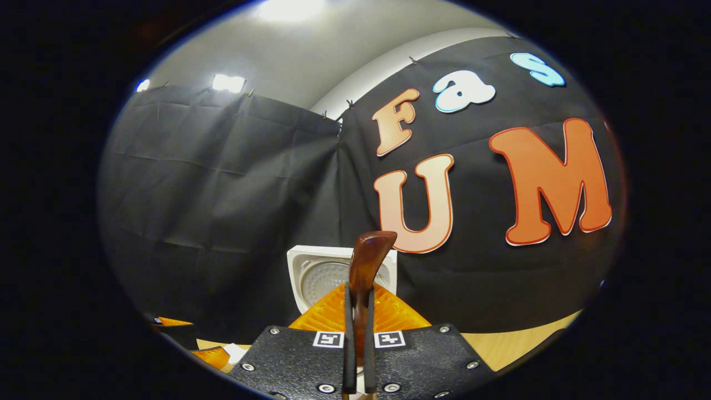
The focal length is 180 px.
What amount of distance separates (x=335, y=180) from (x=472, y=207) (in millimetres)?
820

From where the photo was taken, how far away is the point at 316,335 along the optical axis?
0.202 feet

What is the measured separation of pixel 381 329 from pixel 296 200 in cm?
90.0

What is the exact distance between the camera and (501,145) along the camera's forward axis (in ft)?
1.024

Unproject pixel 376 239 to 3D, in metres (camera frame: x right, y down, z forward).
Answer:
(0.012, 0.023, 0.103)

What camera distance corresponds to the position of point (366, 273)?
0.359 ft

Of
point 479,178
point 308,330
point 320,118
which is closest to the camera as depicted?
point 308,330

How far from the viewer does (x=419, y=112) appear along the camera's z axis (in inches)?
23.63

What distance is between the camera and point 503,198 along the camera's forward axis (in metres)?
0.314

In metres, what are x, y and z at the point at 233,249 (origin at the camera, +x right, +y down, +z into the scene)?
(-0.566, 0.230, 0.654)

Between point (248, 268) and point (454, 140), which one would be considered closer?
point (454, 140)

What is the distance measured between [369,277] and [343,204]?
0.885 m

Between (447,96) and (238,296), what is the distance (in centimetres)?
126.9

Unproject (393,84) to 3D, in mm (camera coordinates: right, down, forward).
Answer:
(205, -755, 760)

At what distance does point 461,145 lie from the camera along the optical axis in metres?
0.436

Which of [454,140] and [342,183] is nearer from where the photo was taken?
[454,140]

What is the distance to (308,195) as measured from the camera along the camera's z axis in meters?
0.951

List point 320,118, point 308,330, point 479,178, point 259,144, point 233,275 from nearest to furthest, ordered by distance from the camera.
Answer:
1. point 308,330
2. point 479,178
3. point 233,275
4. point 259,144
5. point 320,118

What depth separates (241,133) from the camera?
762 mm

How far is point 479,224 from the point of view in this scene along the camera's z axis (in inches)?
14.48

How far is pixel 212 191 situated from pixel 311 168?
22.98 inches

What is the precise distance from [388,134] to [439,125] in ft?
0.894
